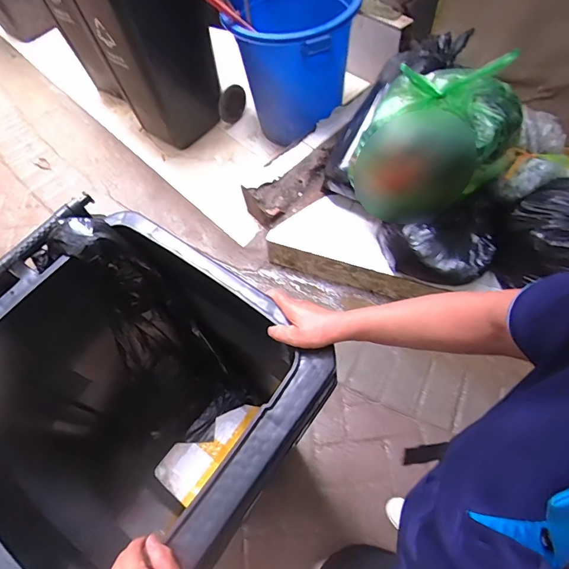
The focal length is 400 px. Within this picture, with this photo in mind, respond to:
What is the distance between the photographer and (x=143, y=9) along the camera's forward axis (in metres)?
1.36

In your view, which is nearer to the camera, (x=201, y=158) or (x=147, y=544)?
(x=147, y=544)

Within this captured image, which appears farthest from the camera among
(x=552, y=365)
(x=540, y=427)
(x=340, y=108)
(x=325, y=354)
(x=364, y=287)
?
(x=340, y=108)

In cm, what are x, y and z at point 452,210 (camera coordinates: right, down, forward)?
(58.9, -25.9, 138.5)

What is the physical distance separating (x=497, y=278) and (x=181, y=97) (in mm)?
1493

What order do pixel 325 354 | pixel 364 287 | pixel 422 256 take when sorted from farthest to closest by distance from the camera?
pixel 364 287 → pixel 422 256 → pixel 325 354

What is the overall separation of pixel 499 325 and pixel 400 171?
3.209 feet

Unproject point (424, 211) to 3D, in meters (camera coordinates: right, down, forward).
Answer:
(0.521, -0.271, 1.477)

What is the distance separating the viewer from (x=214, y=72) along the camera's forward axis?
1.78m

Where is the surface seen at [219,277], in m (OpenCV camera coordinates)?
(-0.105, -0.011, 0.637)

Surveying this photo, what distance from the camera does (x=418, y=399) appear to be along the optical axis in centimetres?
133.6

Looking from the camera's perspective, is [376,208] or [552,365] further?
[376,208]

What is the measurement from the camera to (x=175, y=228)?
174.3 cm

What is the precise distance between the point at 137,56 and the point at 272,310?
4.658 feet

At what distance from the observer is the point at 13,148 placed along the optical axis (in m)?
2.04

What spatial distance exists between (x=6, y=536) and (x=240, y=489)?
288mm

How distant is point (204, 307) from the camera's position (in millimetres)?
794

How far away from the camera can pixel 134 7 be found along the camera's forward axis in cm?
134.1

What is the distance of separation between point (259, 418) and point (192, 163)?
1646 mm

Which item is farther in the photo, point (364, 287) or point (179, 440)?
point (364, 287)

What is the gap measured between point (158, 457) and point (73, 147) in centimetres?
164.5

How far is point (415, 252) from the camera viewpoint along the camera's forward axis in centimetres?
128.3

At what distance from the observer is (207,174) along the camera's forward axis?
1887 mm
